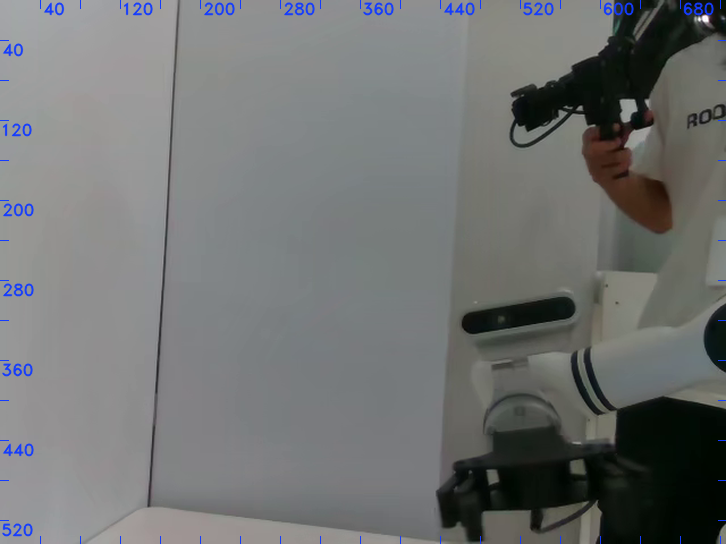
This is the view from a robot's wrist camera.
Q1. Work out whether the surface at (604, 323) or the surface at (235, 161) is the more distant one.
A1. surface at (604, 323)

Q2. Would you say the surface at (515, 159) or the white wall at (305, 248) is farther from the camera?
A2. surface at (515, 159)

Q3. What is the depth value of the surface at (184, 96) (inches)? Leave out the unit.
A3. 38

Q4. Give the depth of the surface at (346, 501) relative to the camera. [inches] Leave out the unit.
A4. 37

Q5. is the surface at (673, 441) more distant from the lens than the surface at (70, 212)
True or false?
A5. true

